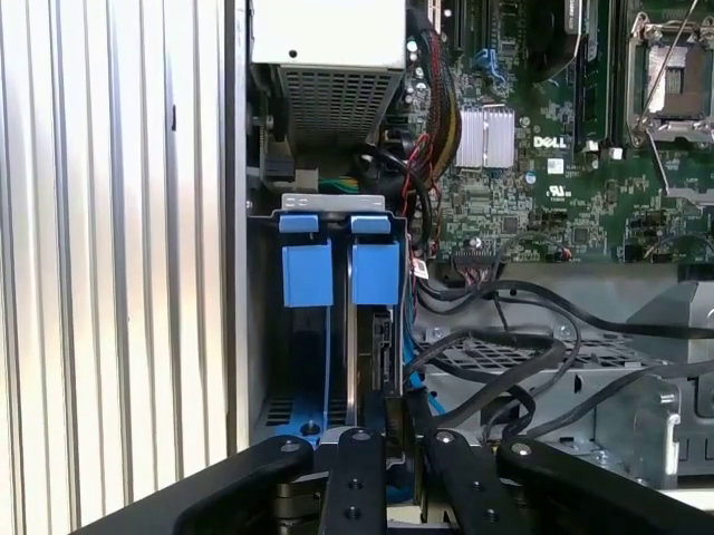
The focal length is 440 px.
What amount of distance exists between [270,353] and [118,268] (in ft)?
0.44

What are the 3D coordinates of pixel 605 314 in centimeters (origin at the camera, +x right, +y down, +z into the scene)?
(20.5, 3.4, 36.1)

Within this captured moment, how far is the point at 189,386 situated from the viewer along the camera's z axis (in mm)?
328

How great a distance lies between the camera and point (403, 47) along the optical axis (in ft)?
0.59

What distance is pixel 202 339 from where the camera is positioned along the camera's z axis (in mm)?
328

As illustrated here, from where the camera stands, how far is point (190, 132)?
322 mm

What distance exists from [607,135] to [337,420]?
272 millimetres

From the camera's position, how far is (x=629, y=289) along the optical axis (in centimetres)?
36.3

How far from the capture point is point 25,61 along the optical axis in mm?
306

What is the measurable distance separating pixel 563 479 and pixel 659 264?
352 millimetres

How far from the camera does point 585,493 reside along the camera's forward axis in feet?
0.27

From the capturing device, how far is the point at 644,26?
335 millimetres

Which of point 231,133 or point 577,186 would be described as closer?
point 231,133

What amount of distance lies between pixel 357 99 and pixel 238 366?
0.447 ft

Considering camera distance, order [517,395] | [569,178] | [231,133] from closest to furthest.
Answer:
[231,133], [517,395], [569,178]

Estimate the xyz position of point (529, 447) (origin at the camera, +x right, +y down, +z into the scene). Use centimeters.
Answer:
(3.9, 3.9, 9.9)

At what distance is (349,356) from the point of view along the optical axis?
0.661ft

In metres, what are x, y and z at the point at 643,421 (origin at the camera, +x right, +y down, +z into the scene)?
(0.147, 0.076, 0.223)

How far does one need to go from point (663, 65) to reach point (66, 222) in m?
0.46

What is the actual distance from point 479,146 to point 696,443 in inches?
9.40

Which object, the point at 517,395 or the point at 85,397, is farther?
the point at 85,397

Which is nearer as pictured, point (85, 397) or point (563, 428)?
point (563, 428)

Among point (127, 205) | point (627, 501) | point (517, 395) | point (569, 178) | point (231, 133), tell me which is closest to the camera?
point (627, 501)
